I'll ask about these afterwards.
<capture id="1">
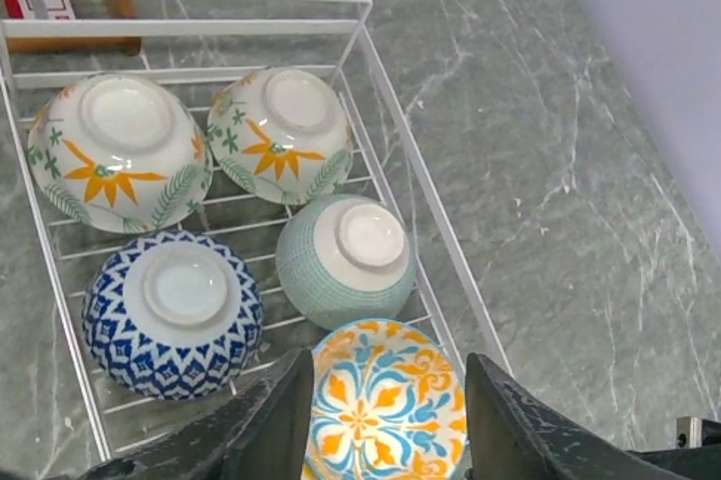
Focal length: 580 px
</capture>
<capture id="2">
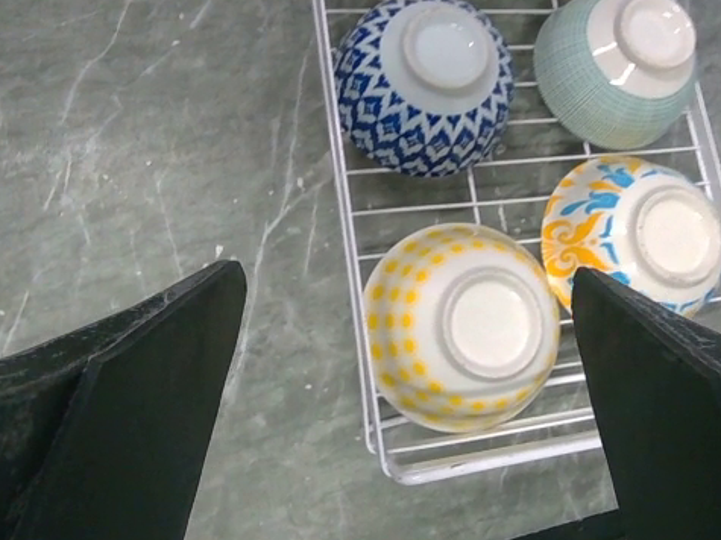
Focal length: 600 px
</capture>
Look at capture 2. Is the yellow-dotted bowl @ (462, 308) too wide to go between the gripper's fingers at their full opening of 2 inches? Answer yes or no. yes
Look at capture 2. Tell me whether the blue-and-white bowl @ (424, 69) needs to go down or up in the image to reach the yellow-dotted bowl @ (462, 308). down
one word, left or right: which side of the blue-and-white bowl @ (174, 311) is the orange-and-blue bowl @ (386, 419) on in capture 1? right
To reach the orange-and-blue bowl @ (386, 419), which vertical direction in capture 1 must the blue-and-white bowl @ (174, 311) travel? down
